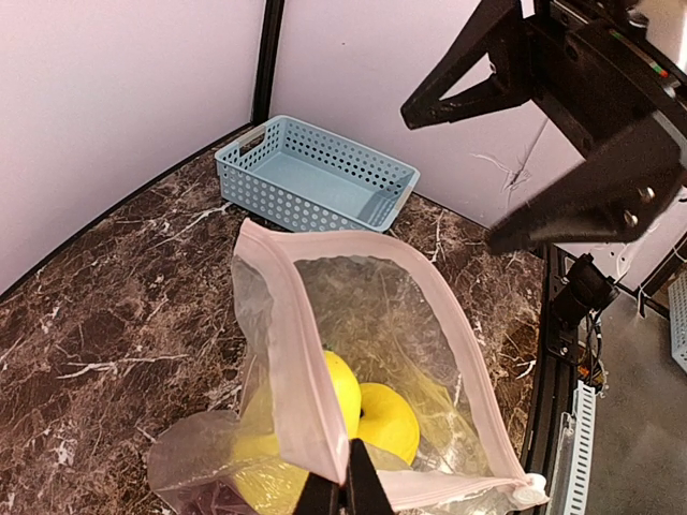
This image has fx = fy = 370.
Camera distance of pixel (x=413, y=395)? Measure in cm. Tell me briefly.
The estimated depth of pixel (x=413, y=395) from the camera is 22.1 cm.
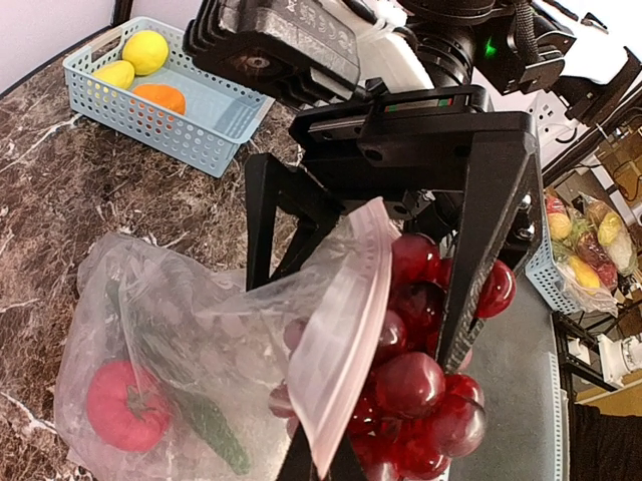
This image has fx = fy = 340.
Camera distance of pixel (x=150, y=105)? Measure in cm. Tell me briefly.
The estimated depth of pixel (x=150, y=105) from the camera is 37.2 cm.
